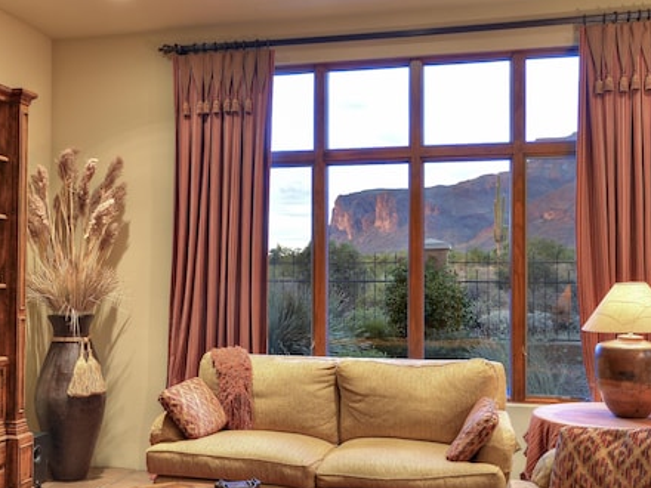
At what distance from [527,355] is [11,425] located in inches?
121

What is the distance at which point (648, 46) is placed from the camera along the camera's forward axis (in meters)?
4.35

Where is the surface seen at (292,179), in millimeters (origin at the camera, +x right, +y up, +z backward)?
(-227, 433, -4953)

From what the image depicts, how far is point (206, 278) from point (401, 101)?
5.63ft

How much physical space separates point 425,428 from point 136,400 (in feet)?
7.02

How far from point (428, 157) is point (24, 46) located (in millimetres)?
2815

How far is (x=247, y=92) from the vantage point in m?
4.85

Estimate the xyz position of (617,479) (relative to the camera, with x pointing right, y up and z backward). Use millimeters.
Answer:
(1059, -859, -2713)

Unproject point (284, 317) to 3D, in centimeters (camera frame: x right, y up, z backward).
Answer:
(-27, -49, -488)

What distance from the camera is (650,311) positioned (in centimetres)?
368

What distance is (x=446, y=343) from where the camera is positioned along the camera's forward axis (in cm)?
465

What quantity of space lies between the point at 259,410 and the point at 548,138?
2.39 m

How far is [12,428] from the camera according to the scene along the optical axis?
4.07 meters

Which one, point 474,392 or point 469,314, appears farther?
point 469,314

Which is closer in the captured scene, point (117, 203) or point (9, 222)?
point (9, 222)

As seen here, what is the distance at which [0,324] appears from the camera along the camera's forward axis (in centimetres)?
413

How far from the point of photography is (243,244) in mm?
4755

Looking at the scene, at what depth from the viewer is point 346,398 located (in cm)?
406

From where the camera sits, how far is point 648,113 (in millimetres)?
4334

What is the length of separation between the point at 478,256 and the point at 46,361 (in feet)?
9.27
